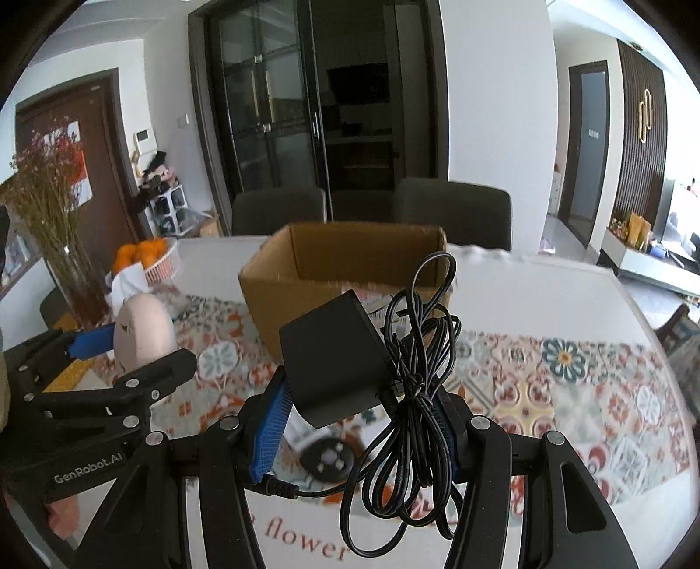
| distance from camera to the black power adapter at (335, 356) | 10.6cm |
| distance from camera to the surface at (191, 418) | 30.8cm |
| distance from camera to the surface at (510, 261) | 55.7cm |
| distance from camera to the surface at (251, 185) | 171.9cm |
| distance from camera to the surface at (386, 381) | 9.8cm |
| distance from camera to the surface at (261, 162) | 158.4cm |
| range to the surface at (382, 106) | 230.6cm |
